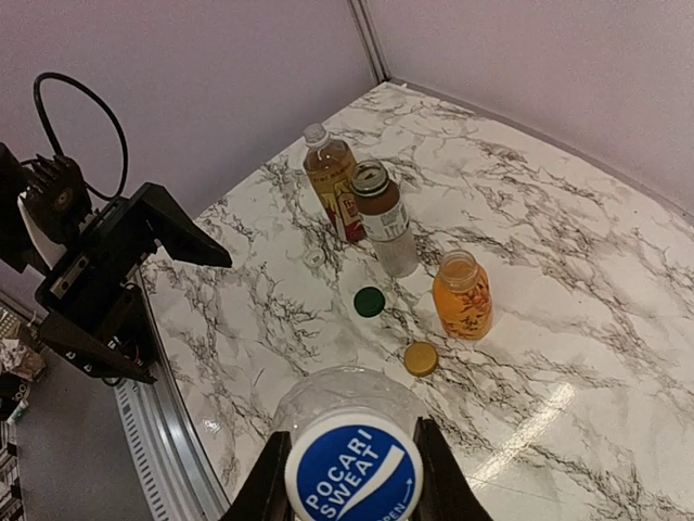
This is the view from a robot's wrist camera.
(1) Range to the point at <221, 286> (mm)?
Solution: 600 millimeters.
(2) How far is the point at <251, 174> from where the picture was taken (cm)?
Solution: Depth: 83 centimeters.
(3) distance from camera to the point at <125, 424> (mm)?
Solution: Depth: 497 millimeters.
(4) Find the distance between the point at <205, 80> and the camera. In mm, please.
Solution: That's 657 millimeters.
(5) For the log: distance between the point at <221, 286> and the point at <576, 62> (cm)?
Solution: Roughly 66 centimeters.
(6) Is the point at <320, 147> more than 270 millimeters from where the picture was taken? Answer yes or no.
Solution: Yes
